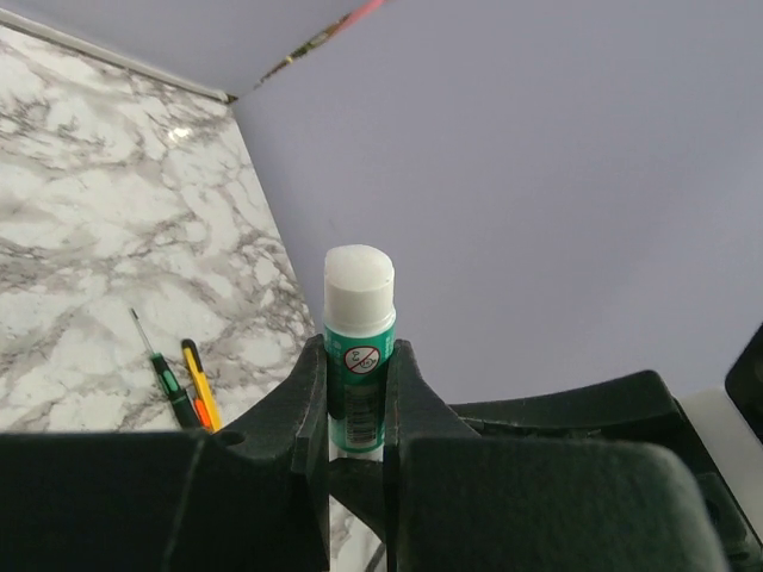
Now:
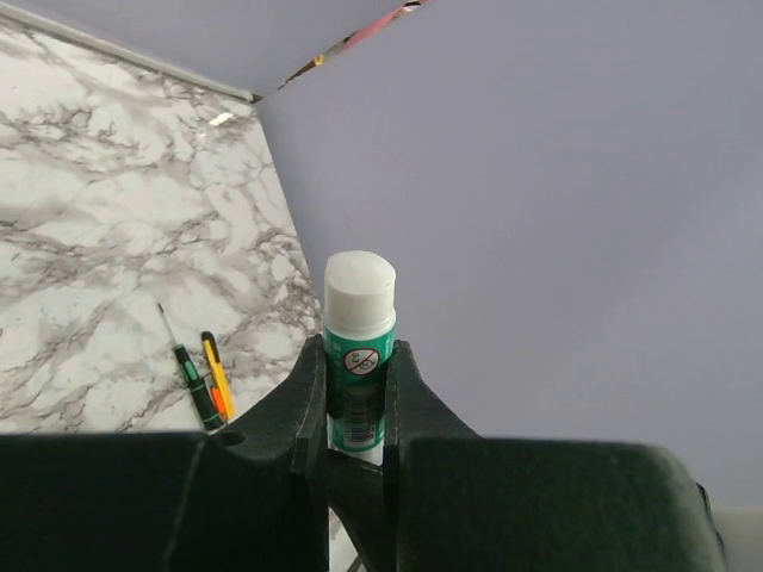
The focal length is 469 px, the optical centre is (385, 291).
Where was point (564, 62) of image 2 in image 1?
[549, 42]
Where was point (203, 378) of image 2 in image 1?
[185, 389]
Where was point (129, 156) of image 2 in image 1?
[94, 153]
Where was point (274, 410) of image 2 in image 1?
on the gripper
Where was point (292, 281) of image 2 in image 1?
[278, 285]
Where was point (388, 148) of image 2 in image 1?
[371, 142]
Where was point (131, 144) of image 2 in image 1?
[96, 141]
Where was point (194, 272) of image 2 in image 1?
[171, 276]
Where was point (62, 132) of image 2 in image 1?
[16, 126]
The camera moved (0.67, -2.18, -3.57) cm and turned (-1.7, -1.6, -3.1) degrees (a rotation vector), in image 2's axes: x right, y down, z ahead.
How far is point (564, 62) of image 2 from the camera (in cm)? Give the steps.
Match in image 1: (549, 42)
Lens distortion: small
Without the rotation = (549, 42) rotated by (1.7, 1.6, 3.1) degrees = (581, 31)
Parallax in y = 31 - 62 = -31 px
Pixels from centre = 31 - 291 = -260 px
Depth = (focal length * move down - pixels from centre * move ahead) / parallax = (469 * (-2.18) - (-260) * (-3.57)) / (-31) = (-1022.42 - 928.2) / (-31) = -1950.62 / (-31) = 62.9 cm
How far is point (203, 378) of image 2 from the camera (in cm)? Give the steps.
Match in image 1: (185, 389)
Lens distortion: small
Without the rotation = (185, 389) rotated by (1.7, 1.6, 3.1) degrees = (197, 363)
Parallax in y = 363 - 378 = -15 px
Pixels from centre = 363 - 291 = 72 px
Depth = (focal length * move down - pixels from centre * move ahead) / parallax = (469 * (-2.18) - 72 * (-3.57)) / (-15) = (-1022.42 - (-257.04)) / (-15) = -765.38 / (-15) = 51.0 cm
